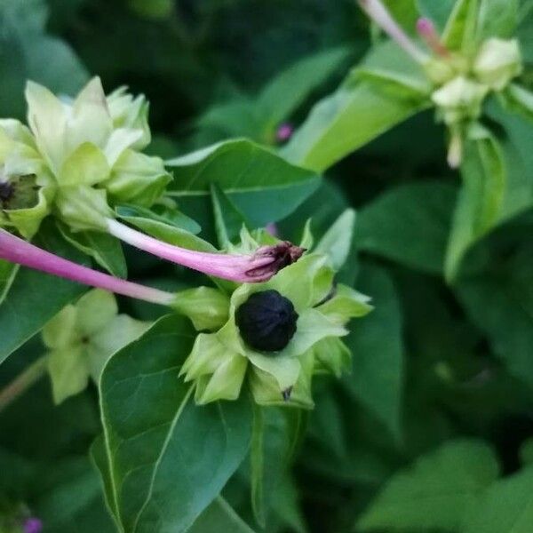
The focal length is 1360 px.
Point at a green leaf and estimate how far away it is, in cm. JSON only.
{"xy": [377, 351], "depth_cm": 22.6}
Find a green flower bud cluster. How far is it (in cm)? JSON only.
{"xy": [271, 335], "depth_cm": 15.4}
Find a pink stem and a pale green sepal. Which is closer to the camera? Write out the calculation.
Pink stem: at (212, 261), depth ≈ 14.5 cm
Pale green sepal: at (86, 341), depth ≈ 18.1 cm
Depths: 14.5 < 18.1
Closer to the camera: pink stem
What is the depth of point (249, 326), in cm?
15.5
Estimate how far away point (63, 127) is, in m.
0.161
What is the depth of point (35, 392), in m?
0.218
